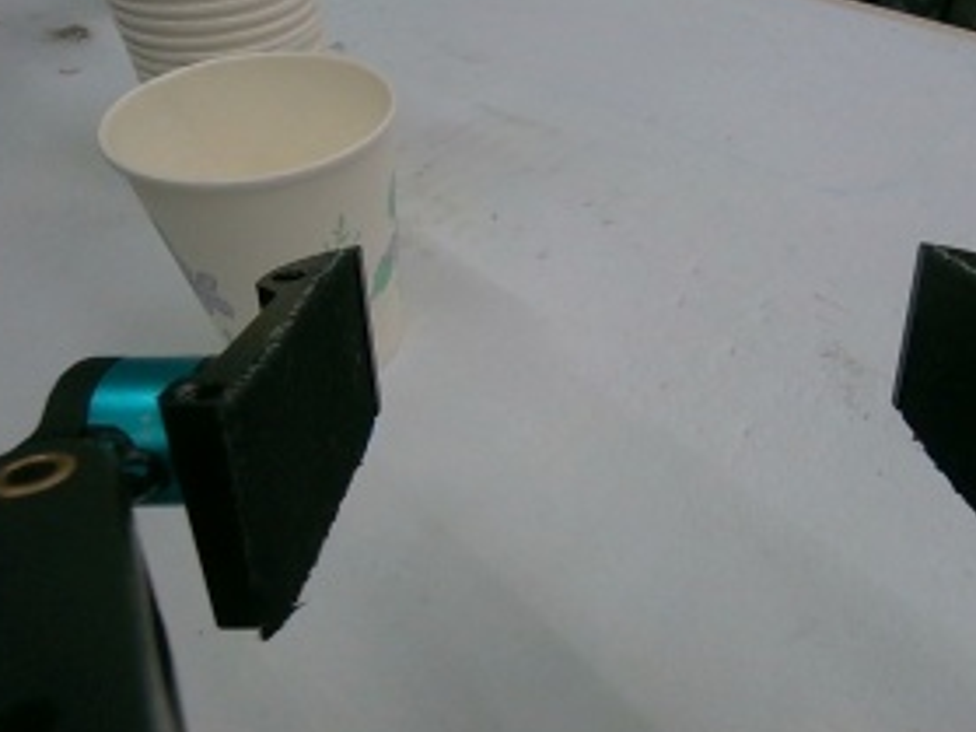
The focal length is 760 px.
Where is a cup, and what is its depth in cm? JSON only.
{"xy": [246, 141], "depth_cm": 22.0}
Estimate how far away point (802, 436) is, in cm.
21.9
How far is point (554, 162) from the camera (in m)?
0.33
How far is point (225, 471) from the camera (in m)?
0.07
